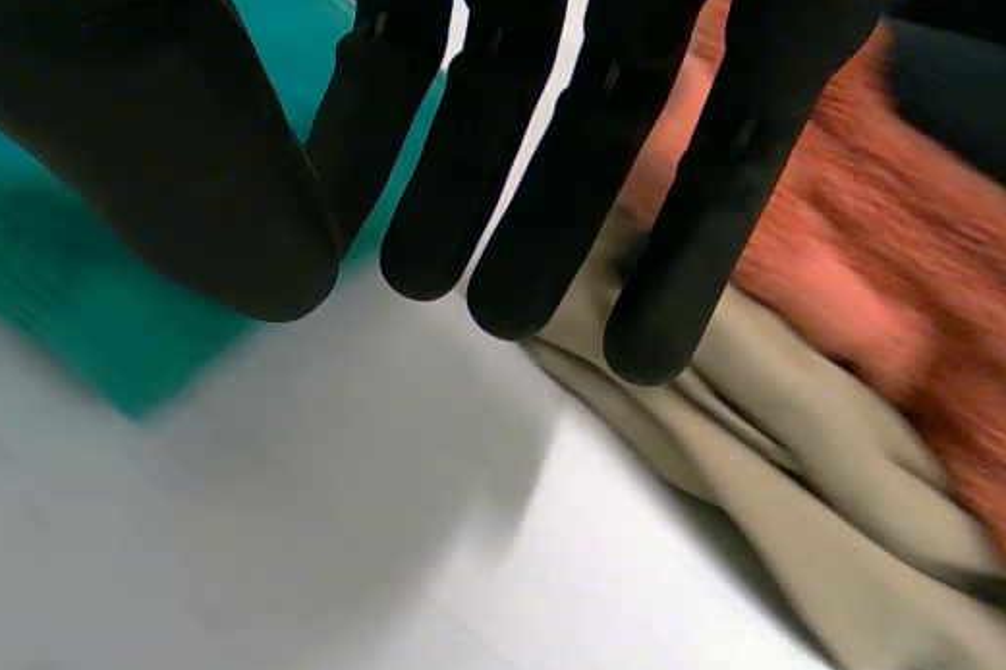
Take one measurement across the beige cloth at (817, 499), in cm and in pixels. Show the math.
Real size ≈ 4.6 cm
Opposite edges: (760, 556), (899, 419)
Apparent size = √((899 − 760)² + (556 − 419)²) = 195 px
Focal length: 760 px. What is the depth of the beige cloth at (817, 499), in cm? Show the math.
Distance = focal length × real size / apparent size = 760 × 4.6 / 195 = 17.9 cm
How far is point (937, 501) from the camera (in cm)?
18.1
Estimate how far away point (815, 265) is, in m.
0.163
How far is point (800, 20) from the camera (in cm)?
10.0
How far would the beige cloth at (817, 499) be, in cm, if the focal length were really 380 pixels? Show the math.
Distance = focal length × real size / apparent size = 380 × 4.6 / 195 = 9.0 cm
